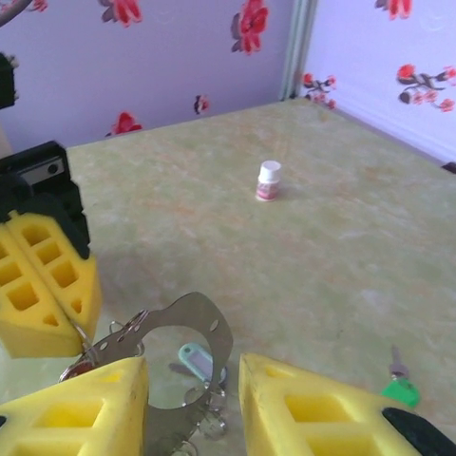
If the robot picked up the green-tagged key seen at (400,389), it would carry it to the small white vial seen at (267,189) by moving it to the left in the frame.
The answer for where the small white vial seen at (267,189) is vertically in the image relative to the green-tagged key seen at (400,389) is up.
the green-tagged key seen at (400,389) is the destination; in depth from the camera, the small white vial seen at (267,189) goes closer
